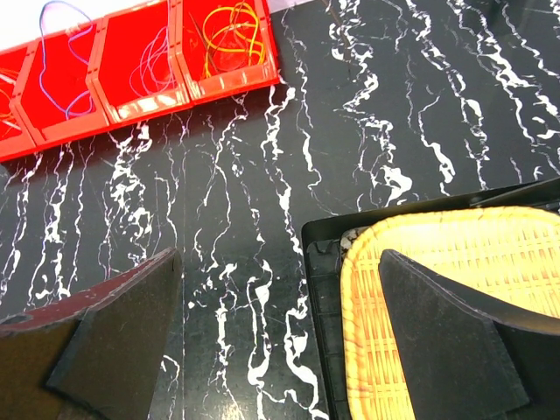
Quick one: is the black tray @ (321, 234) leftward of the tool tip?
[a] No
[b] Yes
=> a
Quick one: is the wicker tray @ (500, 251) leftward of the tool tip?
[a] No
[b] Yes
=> a
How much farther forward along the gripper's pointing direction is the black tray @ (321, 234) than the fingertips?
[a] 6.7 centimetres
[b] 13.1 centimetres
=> b
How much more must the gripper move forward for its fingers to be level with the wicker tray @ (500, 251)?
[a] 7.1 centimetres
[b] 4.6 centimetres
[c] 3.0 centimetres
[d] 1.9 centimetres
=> a
